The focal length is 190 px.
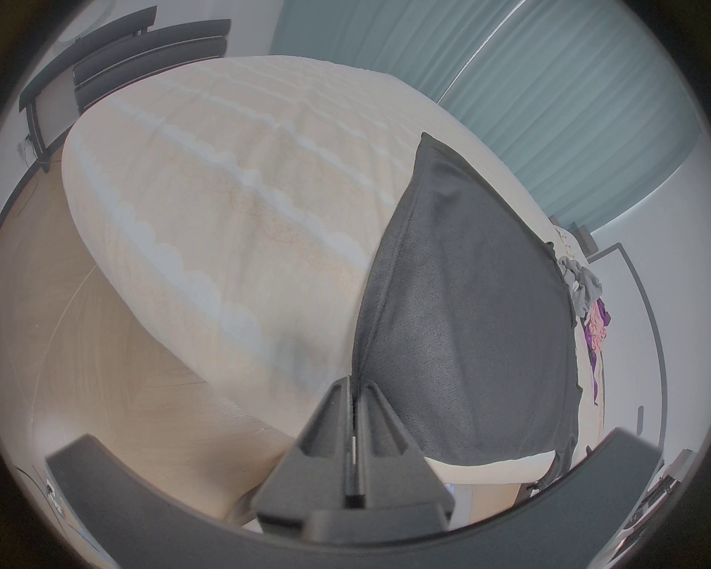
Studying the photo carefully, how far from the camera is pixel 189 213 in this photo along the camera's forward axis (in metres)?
0.090

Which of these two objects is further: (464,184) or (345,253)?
(464,184)

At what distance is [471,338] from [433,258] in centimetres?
7.5

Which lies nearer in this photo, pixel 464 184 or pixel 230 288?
pixel 230 288

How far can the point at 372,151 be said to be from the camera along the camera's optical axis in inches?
7.53

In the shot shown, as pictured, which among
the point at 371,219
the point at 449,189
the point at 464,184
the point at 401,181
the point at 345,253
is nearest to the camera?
the point at 345,253

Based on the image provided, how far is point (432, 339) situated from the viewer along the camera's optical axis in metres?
0.120

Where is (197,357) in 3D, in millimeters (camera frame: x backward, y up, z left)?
(-79, -37, 80)

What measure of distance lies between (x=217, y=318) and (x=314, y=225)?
0.081 m

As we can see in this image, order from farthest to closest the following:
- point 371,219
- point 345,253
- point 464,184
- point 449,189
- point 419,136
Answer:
point 419,136
point 464,184
point 449,189
point 371,219
point 345,253

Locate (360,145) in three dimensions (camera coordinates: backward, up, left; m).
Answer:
(-0.187, 0.156, -0.007)

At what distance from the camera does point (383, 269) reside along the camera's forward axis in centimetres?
12.8

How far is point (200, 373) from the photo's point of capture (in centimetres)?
8.0

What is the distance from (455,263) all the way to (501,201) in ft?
0.905

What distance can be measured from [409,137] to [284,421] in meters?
0.387

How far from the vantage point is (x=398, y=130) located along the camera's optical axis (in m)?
0.260

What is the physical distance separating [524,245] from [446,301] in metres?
0.287

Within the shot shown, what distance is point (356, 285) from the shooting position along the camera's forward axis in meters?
0.119

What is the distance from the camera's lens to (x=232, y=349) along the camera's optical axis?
83mm

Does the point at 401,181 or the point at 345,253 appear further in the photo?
the point at 401,181

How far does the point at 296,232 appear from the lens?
0.380ft

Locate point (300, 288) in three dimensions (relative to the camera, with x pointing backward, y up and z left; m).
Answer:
(-0.104, -0.002, 0.030)

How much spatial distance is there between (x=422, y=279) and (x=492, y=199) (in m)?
0.289
